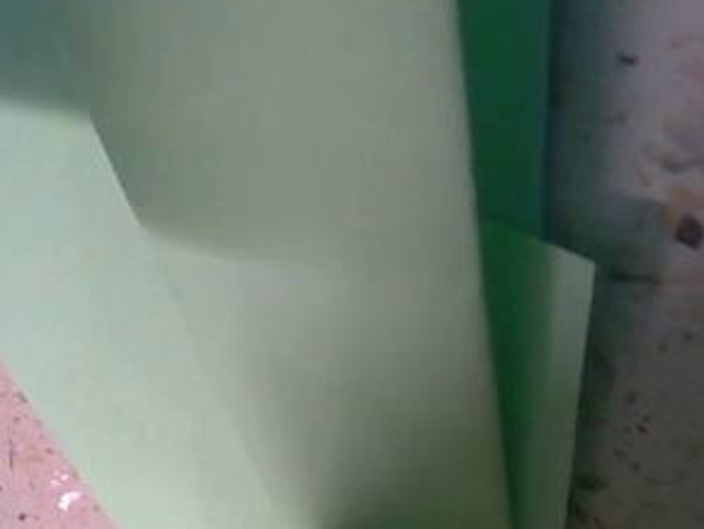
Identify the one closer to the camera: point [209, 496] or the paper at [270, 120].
The paper at [270, 120]

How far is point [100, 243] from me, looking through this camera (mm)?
~96 mm

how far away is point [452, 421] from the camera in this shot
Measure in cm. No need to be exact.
~8 cm

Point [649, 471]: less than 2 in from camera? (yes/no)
No

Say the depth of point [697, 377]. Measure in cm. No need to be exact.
~7 cm

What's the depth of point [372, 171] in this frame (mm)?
~72 mm

